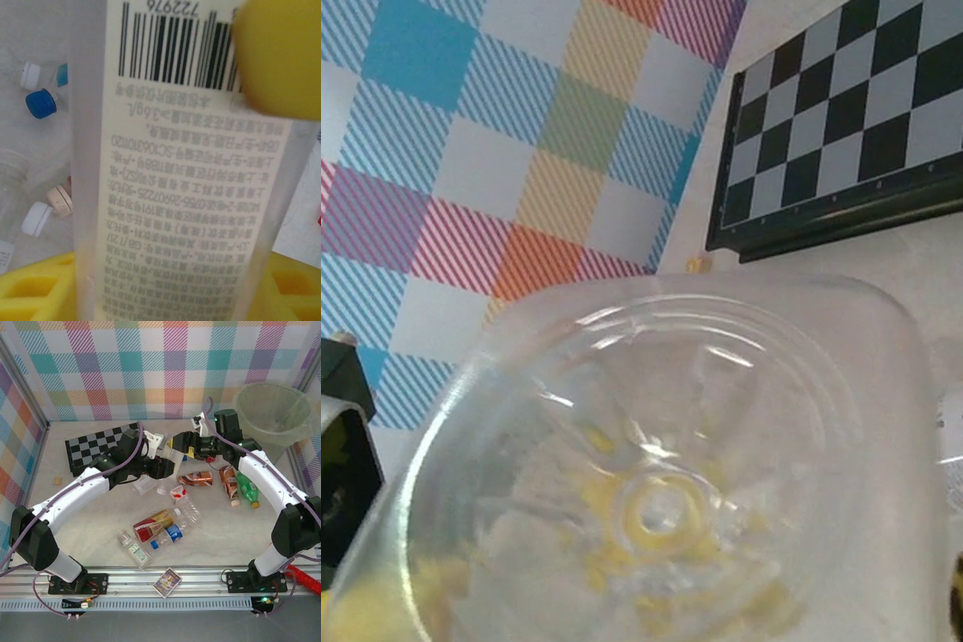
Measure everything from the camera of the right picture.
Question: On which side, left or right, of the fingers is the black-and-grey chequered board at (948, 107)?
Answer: Right.

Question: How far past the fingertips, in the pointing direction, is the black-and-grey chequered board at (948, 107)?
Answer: 0.327 meters.

